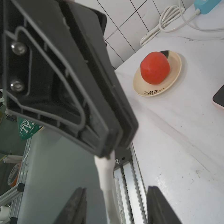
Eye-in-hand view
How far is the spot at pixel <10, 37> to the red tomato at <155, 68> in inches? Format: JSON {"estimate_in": 14.6}
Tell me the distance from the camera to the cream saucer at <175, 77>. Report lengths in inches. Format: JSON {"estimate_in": 15.9}
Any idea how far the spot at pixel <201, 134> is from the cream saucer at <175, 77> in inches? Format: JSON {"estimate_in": 6.1}
